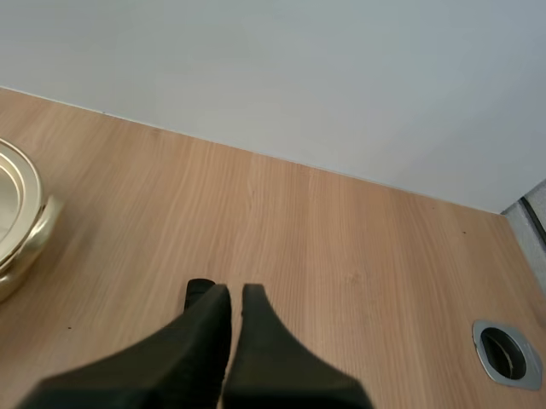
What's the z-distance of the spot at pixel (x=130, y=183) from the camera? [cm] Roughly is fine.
It's about 38cm away.
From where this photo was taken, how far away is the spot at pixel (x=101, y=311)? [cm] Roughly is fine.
About 29cm.
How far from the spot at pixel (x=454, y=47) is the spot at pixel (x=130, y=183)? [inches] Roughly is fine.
Close to 15in.
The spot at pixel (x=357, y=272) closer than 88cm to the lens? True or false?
True.
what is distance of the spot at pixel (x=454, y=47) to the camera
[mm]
332mm, roughly.
